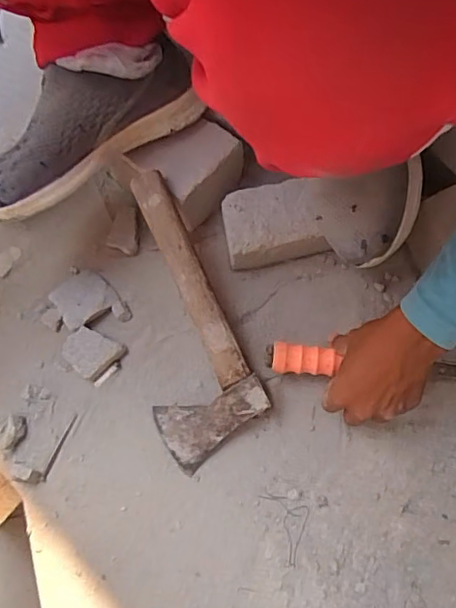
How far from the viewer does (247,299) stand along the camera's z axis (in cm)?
62.8

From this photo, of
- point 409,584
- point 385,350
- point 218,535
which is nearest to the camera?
point 385,350

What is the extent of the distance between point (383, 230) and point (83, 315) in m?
0.353

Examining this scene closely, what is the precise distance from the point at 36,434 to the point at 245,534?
0.834 ft

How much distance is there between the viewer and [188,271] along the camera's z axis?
0.573 meters

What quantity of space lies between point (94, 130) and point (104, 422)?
0.310m

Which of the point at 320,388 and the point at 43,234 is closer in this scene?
the point at 320,388

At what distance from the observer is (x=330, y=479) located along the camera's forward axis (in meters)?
0.562

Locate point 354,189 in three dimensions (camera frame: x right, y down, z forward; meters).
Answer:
(0.131, -0.118, 0.534)

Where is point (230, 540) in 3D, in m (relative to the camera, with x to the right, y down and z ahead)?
(0.004, 0.247, 0.557)

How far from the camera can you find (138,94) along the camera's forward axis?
1.853ft

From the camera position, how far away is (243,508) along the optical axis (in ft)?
1.858

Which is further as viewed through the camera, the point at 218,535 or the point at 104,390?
the point at 104,390

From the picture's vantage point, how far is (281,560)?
0.544 meters

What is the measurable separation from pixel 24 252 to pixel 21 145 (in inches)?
7.23

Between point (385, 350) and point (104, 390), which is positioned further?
point (104, 390)

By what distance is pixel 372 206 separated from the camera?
1.735 feet

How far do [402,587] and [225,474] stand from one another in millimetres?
213

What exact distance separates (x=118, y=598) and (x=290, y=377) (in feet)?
0.929

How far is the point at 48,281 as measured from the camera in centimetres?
67.0

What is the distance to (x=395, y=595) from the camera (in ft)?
1.668

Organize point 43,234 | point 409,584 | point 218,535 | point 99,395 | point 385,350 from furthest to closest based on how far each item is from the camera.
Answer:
point 43,234
point 99,395
point 218,535
point 409,584
point 385,350

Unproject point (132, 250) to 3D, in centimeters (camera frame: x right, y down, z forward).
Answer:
(-11.0, -6.4, 65.9)
